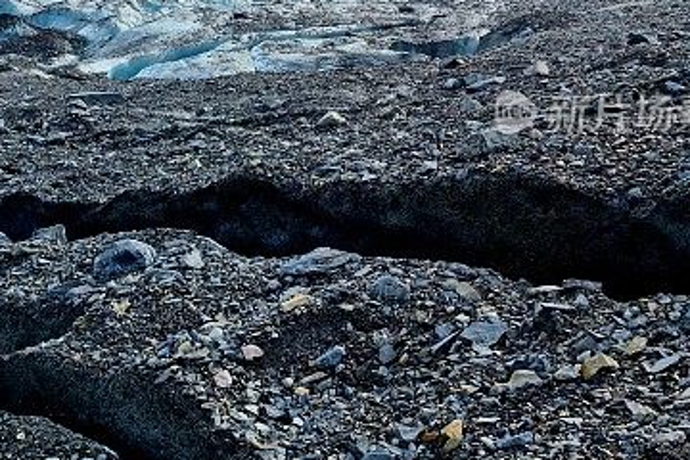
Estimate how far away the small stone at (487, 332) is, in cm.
496.1
